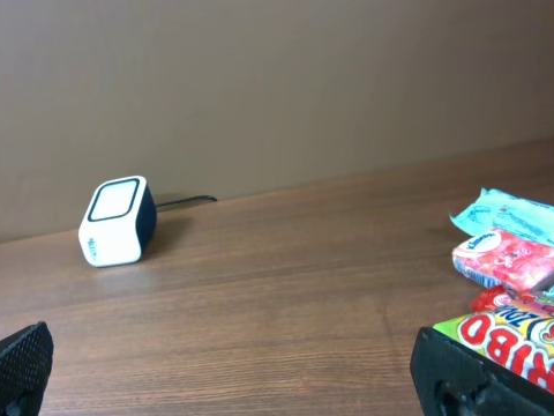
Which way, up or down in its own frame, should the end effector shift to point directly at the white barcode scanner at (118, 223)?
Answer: down
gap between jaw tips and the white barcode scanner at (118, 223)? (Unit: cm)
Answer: approx 44.7 centimetres
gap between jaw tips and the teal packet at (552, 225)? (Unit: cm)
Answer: approx 38.5 centimetres
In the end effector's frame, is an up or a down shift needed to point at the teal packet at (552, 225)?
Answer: down
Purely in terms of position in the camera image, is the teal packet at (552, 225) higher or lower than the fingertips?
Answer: higher
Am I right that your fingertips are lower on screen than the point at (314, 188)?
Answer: yes
